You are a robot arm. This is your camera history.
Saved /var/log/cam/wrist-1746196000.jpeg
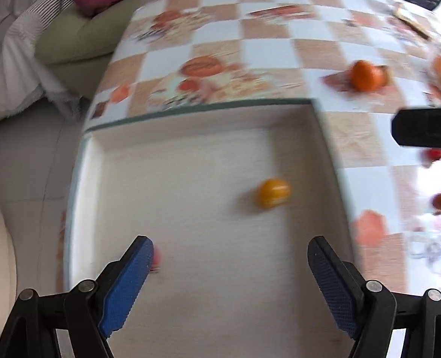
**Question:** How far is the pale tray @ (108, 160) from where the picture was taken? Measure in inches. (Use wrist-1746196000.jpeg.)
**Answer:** I'd estimate 8.4 inches.

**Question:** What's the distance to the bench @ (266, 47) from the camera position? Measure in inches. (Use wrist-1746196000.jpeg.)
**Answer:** Depth: 10.0 inches.

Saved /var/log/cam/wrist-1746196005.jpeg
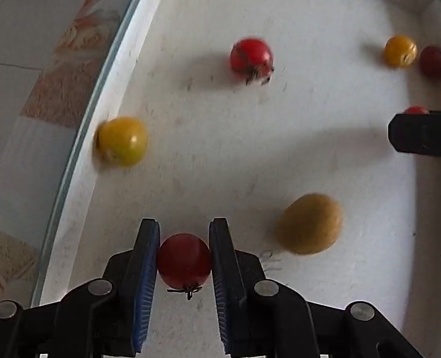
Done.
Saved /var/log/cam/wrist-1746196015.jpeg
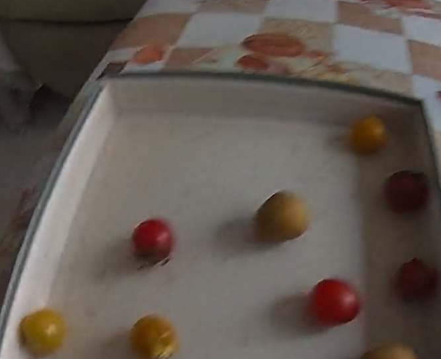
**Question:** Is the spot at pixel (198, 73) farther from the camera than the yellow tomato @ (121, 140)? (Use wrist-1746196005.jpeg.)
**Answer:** Yes.

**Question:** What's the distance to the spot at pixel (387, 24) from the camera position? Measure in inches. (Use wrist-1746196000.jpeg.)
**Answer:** Depth: 10.5 inches.

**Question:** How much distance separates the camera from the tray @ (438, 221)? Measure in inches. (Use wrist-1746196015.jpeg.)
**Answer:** Roughly 7.5 inches.

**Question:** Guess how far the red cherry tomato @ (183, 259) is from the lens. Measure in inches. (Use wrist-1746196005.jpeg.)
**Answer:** The red cherry tomato @ (183, 259) sits about 4.1 inches away.

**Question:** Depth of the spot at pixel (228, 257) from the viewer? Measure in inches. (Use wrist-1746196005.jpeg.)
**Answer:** It's 3.8 inches away.

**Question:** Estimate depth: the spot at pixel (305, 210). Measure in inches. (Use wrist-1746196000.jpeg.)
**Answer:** 6.7 inches.

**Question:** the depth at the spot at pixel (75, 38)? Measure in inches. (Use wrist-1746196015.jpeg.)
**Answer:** Estimated at 34.8 inches.

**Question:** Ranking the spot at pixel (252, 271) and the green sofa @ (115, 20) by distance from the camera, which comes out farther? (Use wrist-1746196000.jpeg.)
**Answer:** The green sofa @ (115, 20), by depth.

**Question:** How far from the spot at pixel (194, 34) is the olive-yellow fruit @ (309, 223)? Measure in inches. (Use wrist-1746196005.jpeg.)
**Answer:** Somewhere around 4.7 inches.

